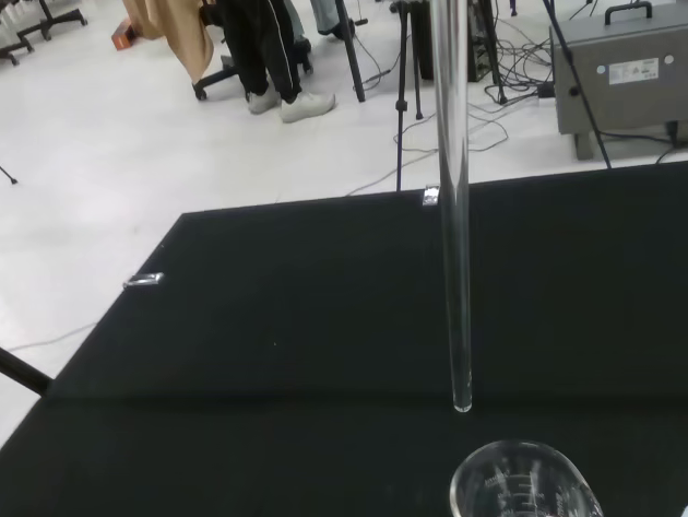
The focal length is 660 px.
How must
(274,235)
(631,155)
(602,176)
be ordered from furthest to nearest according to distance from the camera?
(631,155) > (274,235) > (602,176)

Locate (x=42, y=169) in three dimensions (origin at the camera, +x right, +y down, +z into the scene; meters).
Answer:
(-1.383, -0.406, 3.093)

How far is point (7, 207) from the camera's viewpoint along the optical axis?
2.829 meters

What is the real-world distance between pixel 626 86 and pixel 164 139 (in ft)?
6.427

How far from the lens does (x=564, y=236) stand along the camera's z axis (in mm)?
664

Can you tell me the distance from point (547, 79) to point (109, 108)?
89.83 inches

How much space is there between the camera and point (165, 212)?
243.0cm

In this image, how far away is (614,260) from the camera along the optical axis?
0.617 m

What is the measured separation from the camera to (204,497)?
503 millimetres

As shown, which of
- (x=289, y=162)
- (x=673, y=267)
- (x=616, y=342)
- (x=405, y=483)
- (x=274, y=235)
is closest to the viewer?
(x=405, y=483)

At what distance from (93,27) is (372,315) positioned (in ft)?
18.179

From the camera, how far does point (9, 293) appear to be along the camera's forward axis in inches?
87.14

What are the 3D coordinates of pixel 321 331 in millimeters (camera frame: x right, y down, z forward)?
(-21, 70, 632)

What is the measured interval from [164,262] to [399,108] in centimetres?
128.1

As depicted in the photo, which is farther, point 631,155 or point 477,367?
point 631,155

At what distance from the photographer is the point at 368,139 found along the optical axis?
2533 millimetres

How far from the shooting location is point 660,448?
1.469 feet

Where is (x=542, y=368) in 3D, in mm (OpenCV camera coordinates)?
(157, 88, 530)

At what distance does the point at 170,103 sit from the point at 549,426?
327.1cm

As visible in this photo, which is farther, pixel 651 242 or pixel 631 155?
pixel 631 155

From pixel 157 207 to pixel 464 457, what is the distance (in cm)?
217.1

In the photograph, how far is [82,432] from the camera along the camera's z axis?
594 mm

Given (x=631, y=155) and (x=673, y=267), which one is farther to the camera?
(x=631, y=155)
